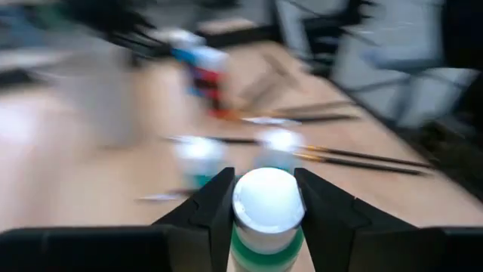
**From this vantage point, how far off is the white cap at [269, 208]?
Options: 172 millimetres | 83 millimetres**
83 millimetres

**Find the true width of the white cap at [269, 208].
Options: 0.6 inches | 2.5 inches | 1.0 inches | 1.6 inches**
1.0 inches

